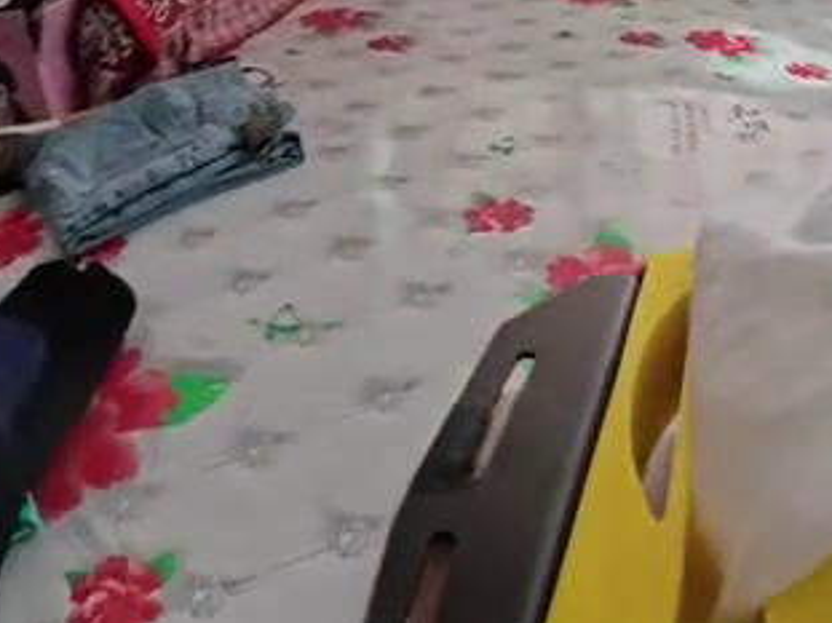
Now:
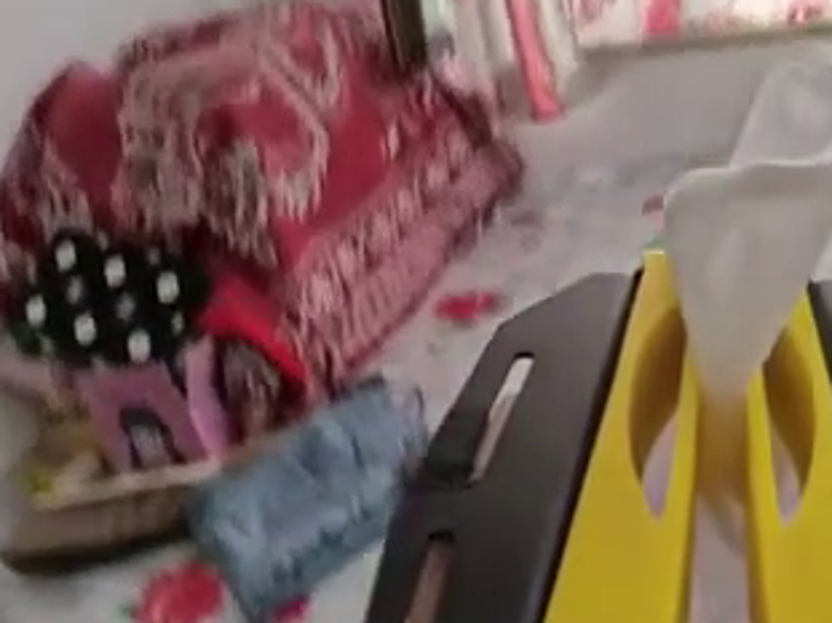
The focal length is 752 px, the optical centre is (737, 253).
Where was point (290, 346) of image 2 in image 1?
[149, 14]
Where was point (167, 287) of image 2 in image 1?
out of view
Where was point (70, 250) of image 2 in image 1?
out of view
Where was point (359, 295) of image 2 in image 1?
out of view
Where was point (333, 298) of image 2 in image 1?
out of view
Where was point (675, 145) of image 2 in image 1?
out of view
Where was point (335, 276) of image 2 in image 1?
out of view
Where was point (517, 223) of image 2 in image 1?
out of view
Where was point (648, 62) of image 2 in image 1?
out of view
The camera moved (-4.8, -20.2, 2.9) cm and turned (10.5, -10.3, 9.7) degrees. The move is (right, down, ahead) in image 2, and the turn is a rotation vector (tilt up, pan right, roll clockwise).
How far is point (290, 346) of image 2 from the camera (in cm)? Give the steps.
Same point in image 1: (149, 14)
Lens distortion: too large to triangulate
Depth by eye ≈ 119.7 cm
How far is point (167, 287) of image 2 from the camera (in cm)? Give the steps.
Same point in image 1: out of view, so can't triangulate
Depth by eye ≈ 113.7 cm
